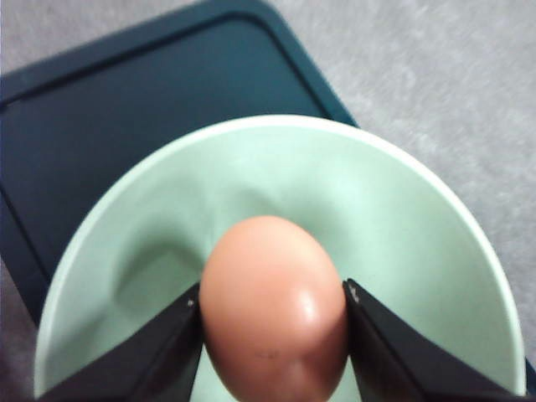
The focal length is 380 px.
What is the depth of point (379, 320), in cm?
9.7
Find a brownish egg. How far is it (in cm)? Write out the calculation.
Pixel: (272, 301)
Edges: (201, 309), (344, 309)
Size in pixels = 344 - 201 = 143 px
Physical size ≈ 4.0 cm
Depth = focal length · physical size / size in pixels = 380 · 4.0 / 143 = 10.6 cm
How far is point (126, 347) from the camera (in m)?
0.085
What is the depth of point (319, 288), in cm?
10.4
